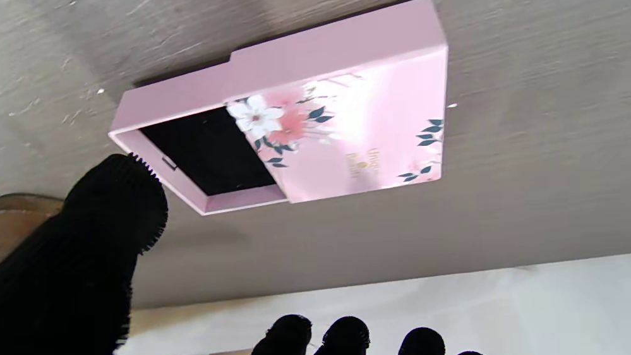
camera depth of the point at column 546, row 42 (mm): 161
depth of the point at column 369, row 230 (mm): 322
point-to-point distance the point at column 546, row 42–the point at column 538, row 140 (mm): 78
front-most of the point at column 538, row 140, the point at column 347, row 11: point at column 347, row 11
the point at column 371, row 297 distance from viewpoint (mm): 446
camera-to-point at column 551, row 316 distance (mm): 377
the point at column 347, row 11 → the point at column 369, row 230 length (mm): 214
